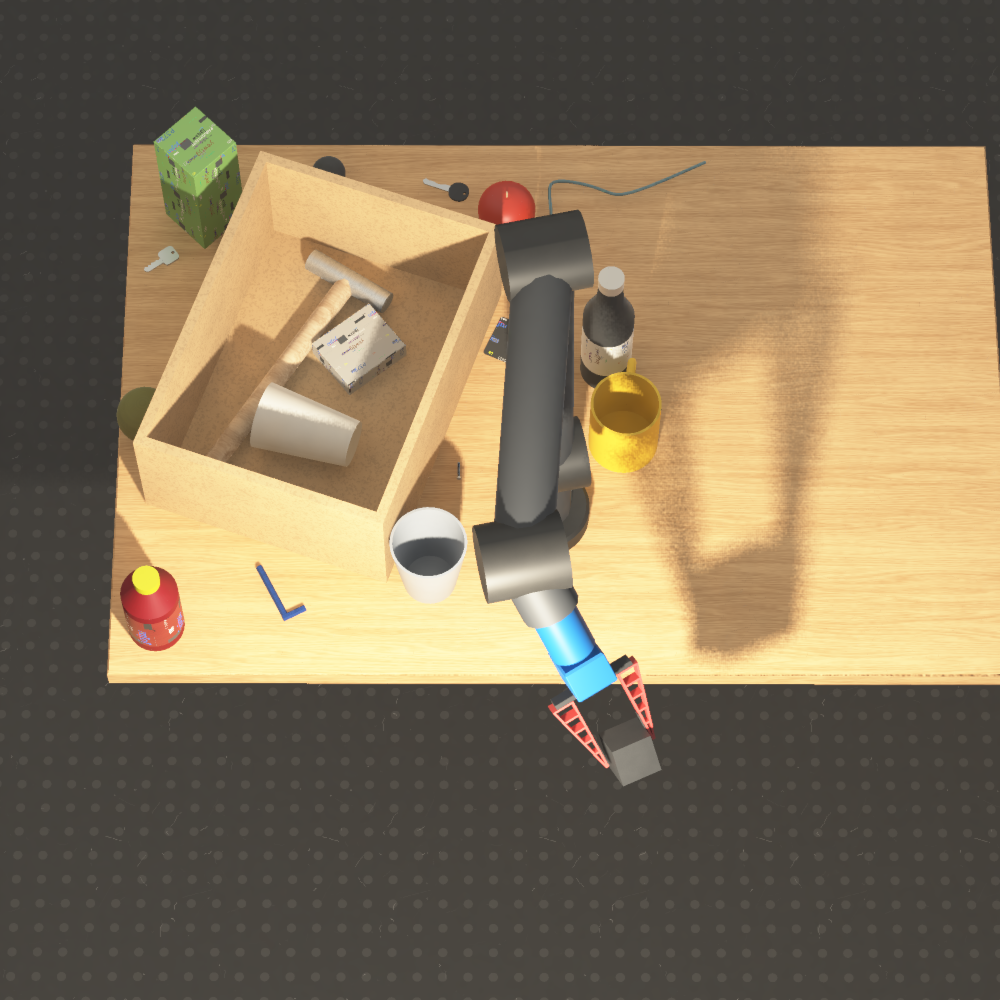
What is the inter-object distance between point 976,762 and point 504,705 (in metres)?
0.645

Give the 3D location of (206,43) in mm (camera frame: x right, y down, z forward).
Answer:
(-436, -679, 5232)

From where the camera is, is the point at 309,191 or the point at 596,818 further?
the point at 596,818

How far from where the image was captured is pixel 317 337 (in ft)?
13.740

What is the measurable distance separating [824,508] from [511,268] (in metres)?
0.713

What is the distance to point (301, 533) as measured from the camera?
403.5 cm

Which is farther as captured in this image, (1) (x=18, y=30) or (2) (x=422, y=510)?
(1) (x=18, y=30)

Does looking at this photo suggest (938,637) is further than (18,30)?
No

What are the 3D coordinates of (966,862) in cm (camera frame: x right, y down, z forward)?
(62.5, 48.6, 471.6)

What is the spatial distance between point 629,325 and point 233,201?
52.2 centimetres

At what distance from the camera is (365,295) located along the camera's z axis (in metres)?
4.204

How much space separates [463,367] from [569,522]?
226 mm

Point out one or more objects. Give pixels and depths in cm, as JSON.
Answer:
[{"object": "key", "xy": [164, 258], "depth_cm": 424.9}]

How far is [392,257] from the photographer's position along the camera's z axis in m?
4.222

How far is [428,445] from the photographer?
13.325 ft

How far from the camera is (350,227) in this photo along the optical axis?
4189mm

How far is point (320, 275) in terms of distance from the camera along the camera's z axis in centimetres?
422.4

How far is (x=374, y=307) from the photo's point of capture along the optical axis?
420.8cm
